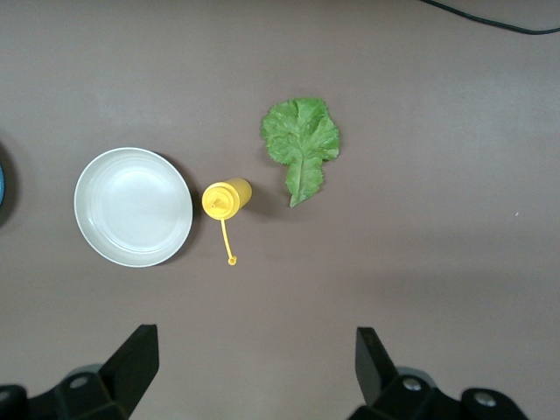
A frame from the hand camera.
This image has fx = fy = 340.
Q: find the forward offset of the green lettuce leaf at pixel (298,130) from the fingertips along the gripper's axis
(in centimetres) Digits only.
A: 38
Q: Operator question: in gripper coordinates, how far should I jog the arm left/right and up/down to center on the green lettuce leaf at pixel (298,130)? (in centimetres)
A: right 4, up 14
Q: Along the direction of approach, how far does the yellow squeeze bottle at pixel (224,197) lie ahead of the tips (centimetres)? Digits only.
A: 25
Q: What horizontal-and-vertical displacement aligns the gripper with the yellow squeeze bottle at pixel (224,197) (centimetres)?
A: left 6, up 5
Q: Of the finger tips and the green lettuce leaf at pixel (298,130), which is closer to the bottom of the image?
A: the finger tips
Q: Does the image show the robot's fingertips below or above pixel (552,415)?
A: above
